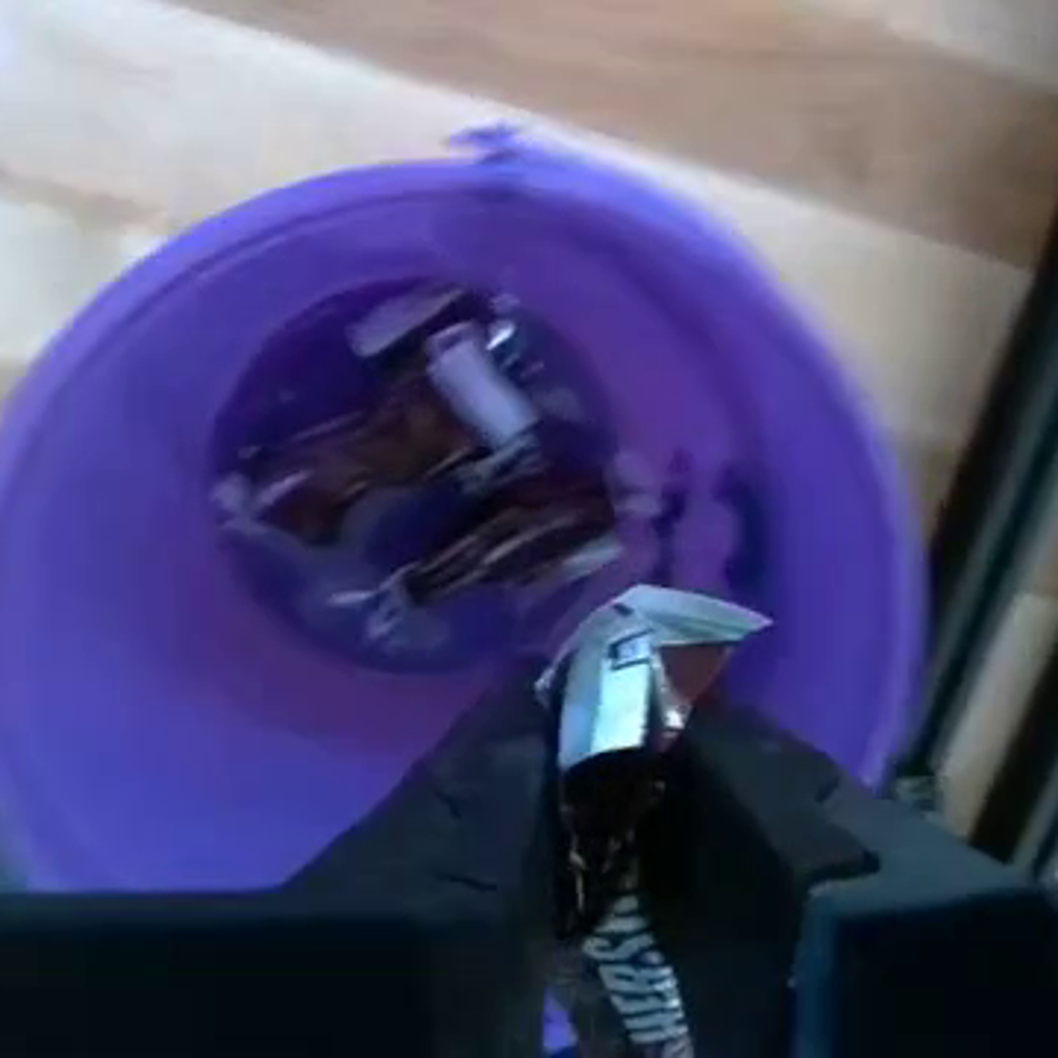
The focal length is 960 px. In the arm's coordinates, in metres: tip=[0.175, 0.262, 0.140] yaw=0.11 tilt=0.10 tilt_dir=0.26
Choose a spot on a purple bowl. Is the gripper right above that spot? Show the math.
Purple bowl: pixel (436, 530)
Going straight down, the gripper lands at: (509, 434)
Offset right in the image: about -0.018 m
Offset up in the image: about -0.023 m
Image right, in the arm's axes = (cos(yaw), sin(yaw)) = (cos(0.11), sin(0.11)) = (0.994, 0.110)
Image up, in the arm's axes = (-sin(yaw), cos(yaw)) = (-0.110, 0.994)
Move = offset right * image right + offset up * image up = -0.018 * (0.994, 0.110) + (-0.023) * (-0.110, 0.994) = (-0.015, -0.025) m
Target = tip + move = (0.175, 0.262) + (-0.015, -0.025) = (0.160, 0.237) m
Length of the move = sqrt((-0.015)^2 + (-0.025)^2) = 0.029 m
Lined up (within 0.02 m)? 0.029 >= 0.02, so no
